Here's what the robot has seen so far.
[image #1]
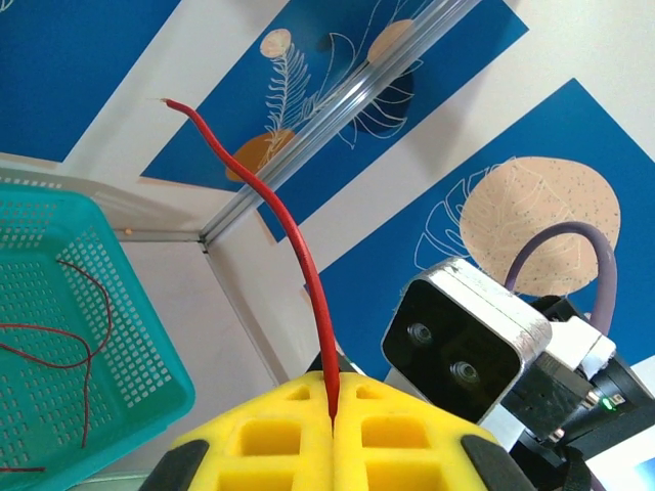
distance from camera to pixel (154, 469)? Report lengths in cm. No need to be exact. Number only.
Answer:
6
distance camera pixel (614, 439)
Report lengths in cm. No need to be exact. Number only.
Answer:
20
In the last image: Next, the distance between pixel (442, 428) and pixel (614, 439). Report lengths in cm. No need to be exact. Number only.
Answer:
19
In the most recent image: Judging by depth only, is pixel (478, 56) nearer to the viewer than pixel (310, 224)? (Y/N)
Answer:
Y.
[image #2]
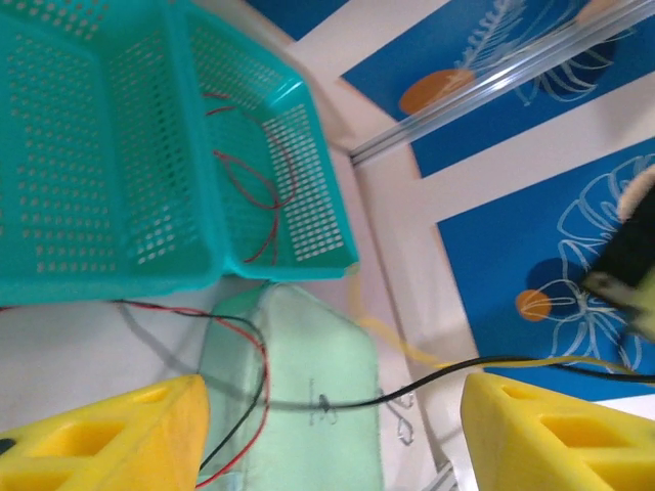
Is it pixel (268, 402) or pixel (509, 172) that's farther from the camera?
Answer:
pixel (509, 172)
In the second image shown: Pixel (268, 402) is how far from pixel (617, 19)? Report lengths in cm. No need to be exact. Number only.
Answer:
88
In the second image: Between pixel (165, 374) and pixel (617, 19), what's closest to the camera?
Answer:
pixel (165, 374)
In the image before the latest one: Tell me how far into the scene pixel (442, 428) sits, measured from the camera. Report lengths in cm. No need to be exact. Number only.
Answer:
7
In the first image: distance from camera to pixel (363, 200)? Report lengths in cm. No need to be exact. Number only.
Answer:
80
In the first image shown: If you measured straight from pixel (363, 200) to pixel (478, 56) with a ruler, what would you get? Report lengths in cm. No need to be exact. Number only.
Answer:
33
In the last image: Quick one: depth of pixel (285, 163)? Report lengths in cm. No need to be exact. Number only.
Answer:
66
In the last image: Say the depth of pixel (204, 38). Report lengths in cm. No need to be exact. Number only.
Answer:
52
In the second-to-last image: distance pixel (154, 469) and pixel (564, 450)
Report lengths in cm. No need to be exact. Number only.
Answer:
22
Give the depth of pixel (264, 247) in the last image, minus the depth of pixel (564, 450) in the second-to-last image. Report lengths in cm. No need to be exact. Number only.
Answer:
38
